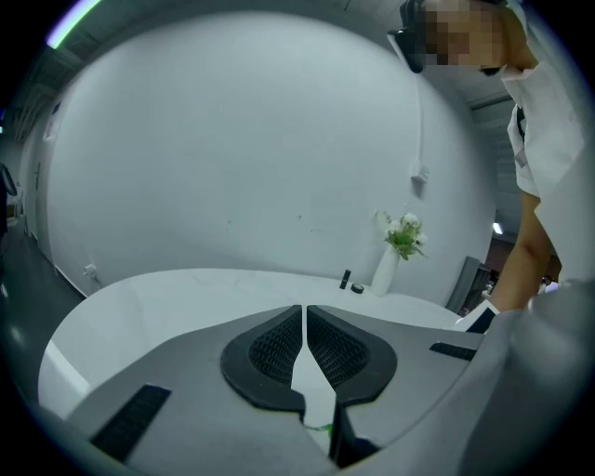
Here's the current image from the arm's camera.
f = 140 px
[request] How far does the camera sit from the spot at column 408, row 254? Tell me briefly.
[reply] The camera is 46cm from the spot at column 408, row 254.
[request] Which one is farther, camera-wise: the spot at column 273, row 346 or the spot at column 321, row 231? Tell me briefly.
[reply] The spot at column 321, row 231 is farther.
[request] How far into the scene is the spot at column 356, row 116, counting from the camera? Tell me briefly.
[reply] Its depth is about 47cm.
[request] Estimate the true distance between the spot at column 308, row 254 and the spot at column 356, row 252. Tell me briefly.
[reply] Looks like 22cm.
